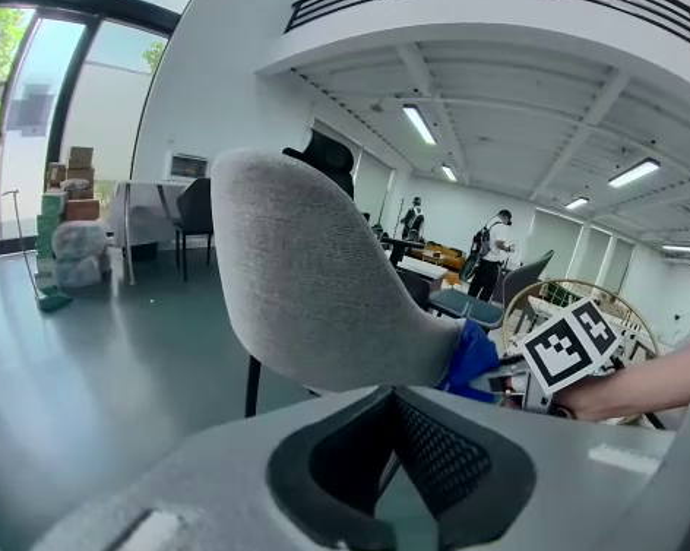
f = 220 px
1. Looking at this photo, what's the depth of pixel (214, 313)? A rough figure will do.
Maybe 140 cm.
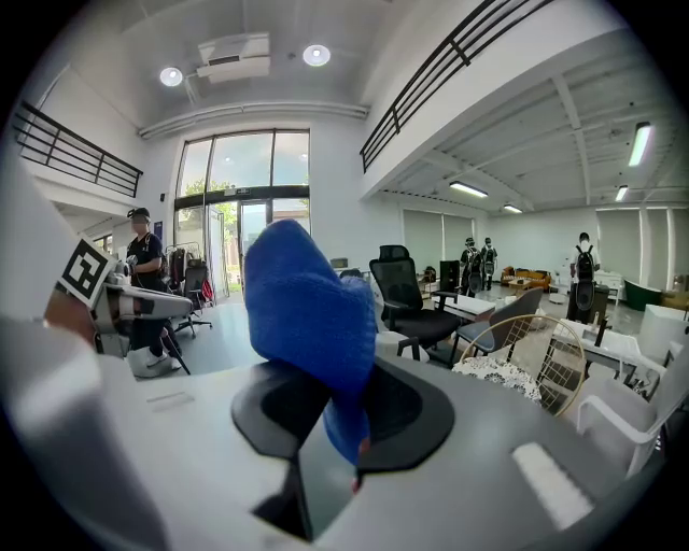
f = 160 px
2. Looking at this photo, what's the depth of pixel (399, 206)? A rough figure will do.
Maybe 389 cm.
